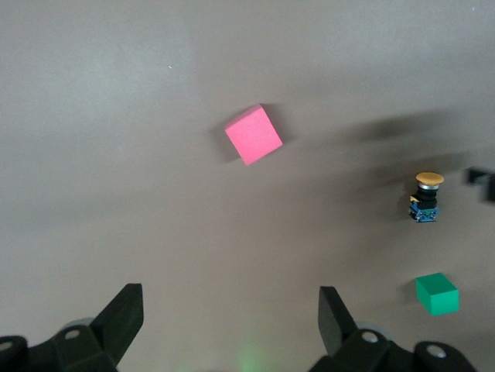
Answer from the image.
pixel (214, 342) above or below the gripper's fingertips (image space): below
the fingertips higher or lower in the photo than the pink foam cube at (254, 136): lower
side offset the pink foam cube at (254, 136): right by 1.7 cm
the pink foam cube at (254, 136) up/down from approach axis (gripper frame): up by 11.3 cm
